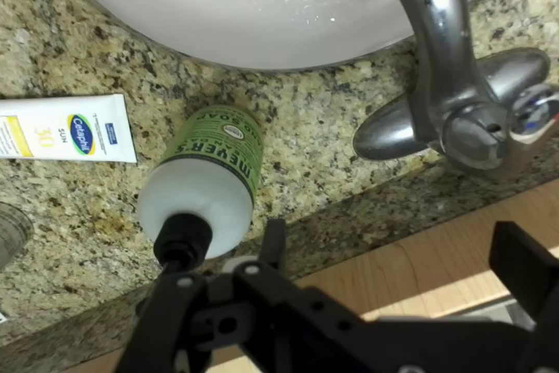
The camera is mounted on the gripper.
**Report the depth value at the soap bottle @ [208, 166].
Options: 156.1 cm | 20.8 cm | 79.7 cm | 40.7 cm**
20.8 cm

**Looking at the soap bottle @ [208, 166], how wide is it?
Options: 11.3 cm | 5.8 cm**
5.8 cm

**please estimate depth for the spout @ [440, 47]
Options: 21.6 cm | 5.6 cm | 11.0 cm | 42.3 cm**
21.6 cm

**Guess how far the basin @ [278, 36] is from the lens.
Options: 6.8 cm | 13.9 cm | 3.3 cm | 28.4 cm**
28.4 cm

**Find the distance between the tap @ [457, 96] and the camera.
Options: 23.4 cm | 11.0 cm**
23.4 cm

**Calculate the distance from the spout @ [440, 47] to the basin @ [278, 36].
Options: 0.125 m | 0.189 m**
0.125 m

